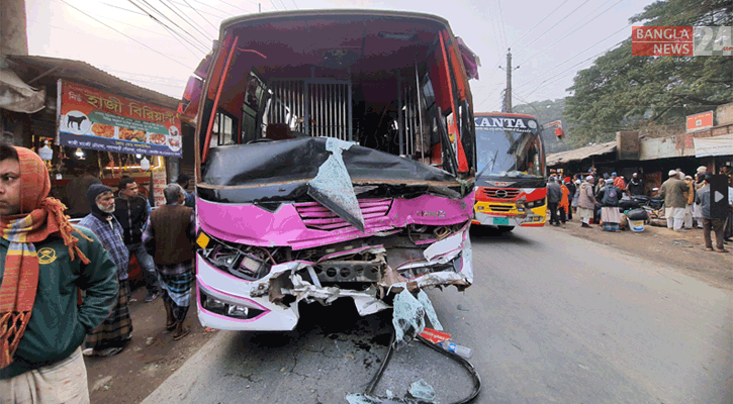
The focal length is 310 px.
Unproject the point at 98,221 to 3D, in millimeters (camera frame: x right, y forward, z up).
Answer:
(-2519, 2959, -185)

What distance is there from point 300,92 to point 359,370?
3510 millimetres

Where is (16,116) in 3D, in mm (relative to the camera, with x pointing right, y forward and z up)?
(-5656, 5090, 1381)

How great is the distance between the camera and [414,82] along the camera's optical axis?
409 centimetres

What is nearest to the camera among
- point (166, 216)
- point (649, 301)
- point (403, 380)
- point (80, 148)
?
point (403, 380)

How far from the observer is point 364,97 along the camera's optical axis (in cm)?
466

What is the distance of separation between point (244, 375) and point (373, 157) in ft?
6.35

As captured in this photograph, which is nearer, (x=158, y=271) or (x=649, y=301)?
(x=158, y=271)

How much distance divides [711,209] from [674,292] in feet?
12.4

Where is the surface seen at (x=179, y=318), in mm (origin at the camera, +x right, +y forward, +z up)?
(-1870, 3146, -1167)

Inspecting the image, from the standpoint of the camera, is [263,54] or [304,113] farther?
[304,113]

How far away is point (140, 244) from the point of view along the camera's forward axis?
3.95m

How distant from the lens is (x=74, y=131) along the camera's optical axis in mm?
5633

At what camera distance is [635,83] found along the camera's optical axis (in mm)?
22203

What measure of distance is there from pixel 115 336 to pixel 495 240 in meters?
6.88

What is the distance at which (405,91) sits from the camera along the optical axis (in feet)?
13.9

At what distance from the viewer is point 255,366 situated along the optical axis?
242 cm

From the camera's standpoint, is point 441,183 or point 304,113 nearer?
point 441,183

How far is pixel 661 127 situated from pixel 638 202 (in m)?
6.06

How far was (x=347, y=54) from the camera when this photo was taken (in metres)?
3.82

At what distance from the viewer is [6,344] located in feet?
3.87

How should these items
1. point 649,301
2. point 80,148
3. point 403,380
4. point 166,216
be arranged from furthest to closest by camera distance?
point 80,148 → point 649,301 → point 166,216 → point 403,380

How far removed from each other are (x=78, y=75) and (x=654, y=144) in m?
20.1
